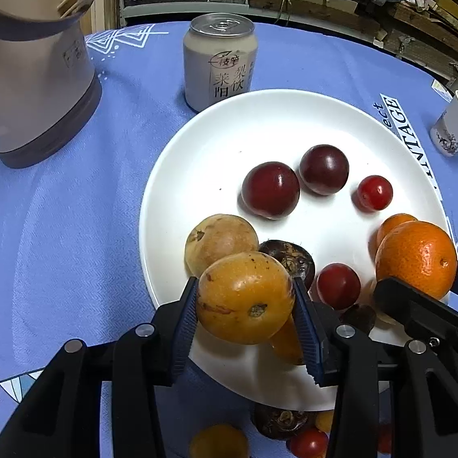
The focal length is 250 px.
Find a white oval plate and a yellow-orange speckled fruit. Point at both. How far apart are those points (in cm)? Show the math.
White oval plate: at (198, 173), depth ≈ 18.4 cm
Yellow-orange speckled fruit: at (246, 298), depth ≈ 9.3 cm
Offset across the image ≈ 7.4 cm
Depth offset = 18.4 - 9.3 = 9.1 cm
Distance = √(offset across the image² + depth offset²) = √(7.4² + 9.1²) = 11.7 cm
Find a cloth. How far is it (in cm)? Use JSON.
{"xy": [34, 259], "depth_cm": 15.1}
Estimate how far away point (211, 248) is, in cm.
12.9
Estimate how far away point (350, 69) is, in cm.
29.9
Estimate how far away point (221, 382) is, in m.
0.113
